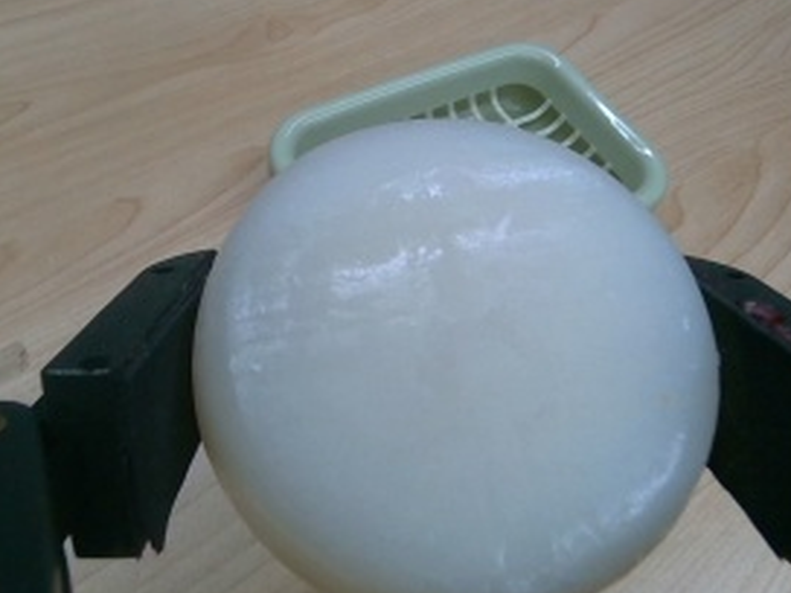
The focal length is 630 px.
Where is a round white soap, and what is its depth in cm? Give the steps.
Location: (458, 356)
Edges: (196, 363), (716, 363)
Apparent size = 716 - 196 = 520 px
True size ~ 6.3 cm
Depth = focal length * true size / apparent size = 630 * 6.3 / 520 = 7.6 cm
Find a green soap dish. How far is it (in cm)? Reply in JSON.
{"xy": [513, 85], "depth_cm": 24.2}
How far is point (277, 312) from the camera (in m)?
0.074
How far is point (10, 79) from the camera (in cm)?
24.4
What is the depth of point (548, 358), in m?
0.072
